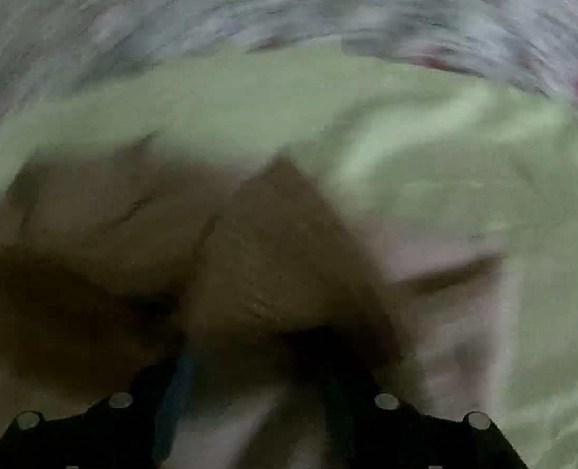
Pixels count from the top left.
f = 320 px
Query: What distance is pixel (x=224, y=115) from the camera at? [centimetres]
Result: around 22 centimetres
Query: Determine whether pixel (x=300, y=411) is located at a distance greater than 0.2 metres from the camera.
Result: no
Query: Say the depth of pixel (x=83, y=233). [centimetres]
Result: around 17 centimetres
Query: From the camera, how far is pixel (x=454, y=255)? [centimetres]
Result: around 12 centimetres
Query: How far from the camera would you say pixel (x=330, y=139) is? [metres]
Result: around 0.19 metres
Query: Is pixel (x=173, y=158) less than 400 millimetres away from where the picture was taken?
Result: yes
